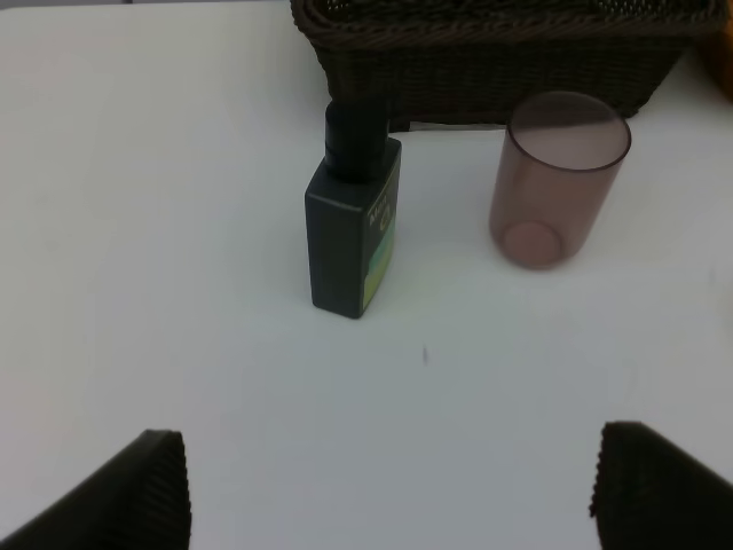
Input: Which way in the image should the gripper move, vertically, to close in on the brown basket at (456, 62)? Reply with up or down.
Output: up
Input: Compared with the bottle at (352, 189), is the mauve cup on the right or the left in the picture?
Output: right
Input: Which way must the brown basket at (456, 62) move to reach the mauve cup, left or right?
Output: right
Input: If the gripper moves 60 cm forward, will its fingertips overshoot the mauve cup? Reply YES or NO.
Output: YES
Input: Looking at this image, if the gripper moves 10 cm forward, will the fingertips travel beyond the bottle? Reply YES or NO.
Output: NO
